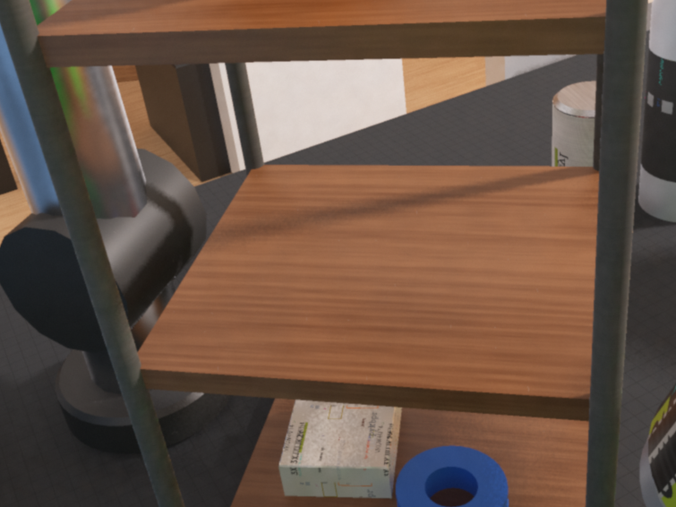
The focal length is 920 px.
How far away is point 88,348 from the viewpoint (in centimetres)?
61.4

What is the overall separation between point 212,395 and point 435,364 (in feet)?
0.917

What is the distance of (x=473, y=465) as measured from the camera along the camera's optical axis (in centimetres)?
56.7

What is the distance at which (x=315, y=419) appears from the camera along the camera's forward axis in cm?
60.4

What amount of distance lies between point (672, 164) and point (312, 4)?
53.4cm

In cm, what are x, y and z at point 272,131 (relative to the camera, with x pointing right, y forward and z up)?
(-20.6, 290.2, 38.5)

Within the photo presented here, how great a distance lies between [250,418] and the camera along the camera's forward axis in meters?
0.672

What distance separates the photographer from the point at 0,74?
1.730 ft

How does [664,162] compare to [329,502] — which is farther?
[664,162]

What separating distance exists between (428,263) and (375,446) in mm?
146

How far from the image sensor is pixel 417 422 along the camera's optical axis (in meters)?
0.630

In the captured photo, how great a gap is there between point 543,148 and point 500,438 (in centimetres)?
43.5

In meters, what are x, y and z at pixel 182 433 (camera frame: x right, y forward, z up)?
(-0.110, 0.653, -0.128)

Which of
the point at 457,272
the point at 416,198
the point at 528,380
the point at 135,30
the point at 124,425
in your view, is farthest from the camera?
the point at 124,425

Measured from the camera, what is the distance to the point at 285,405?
0.661 meters

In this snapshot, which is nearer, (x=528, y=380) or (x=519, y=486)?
(x=528, y=380)

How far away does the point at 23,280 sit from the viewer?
599 mm
